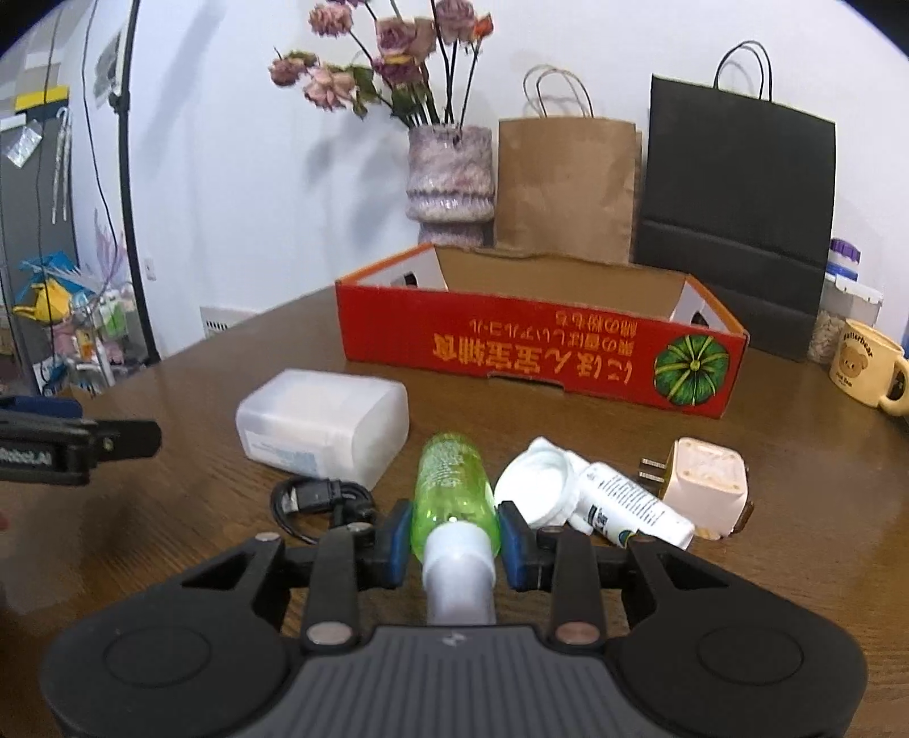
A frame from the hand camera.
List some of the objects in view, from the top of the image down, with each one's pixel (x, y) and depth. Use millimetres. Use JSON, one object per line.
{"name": "brown paper bag", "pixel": [566, 185], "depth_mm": 510}
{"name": "flower vase", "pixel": [451, 186], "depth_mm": 528}
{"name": "black paper bag", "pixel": [738, 198], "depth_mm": 375}
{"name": "red cardboard box", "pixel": [661, 338], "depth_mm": 272}
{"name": "translucent plastic container", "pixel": [345, 427], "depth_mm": 198}
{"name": "white plastic lid", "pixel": [539, 481], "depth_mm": 205}
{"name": "white power adapter", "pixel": [704, 482], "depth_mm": 177}
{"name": "black cable", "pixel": [347, 502], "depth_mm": 194}
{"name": "white plastic lid", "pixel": [459, 576], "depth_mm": 98}

